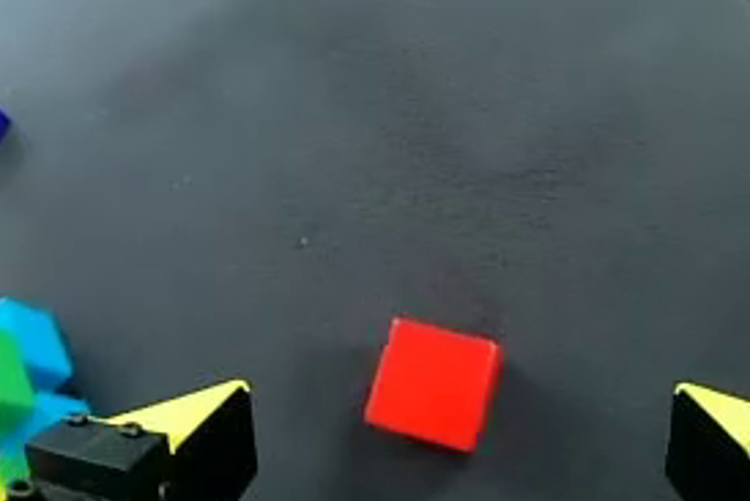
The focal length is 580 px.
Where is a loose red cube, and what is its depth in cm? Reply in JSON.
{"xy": [433, 384], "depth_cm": 15.1}
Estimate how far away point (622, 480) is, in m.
0.160
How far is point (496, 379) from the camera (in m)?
0.179
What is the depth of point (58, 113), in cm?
24.5
